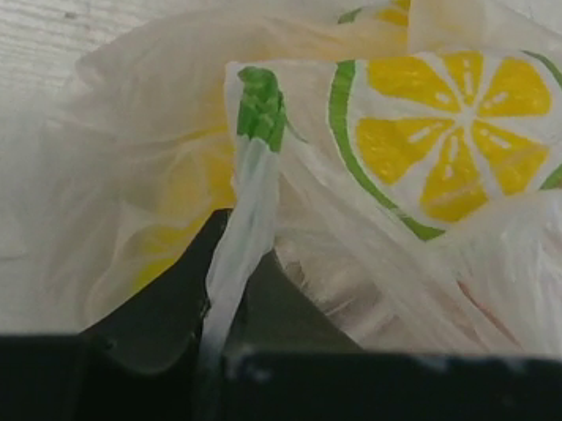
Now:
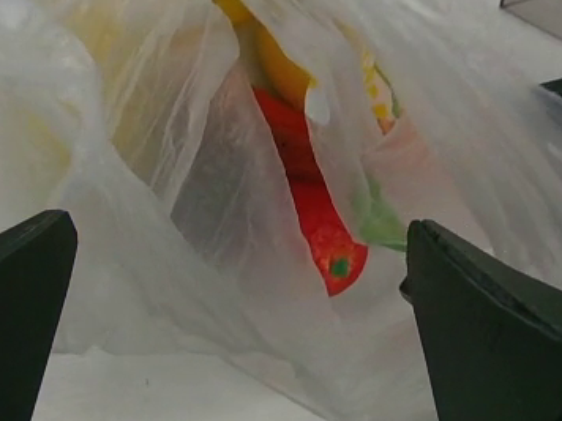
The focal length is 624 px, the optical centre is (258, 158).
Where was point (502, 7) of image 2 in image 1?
out of view
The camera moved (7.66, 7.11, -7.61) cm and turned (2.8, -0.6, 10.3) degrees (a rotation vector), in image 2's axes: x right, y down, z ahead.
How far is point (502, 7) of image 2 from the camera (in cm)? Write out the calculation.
In image 1: out of view, so can't triangulate
Depth ≈ 45.4 cm
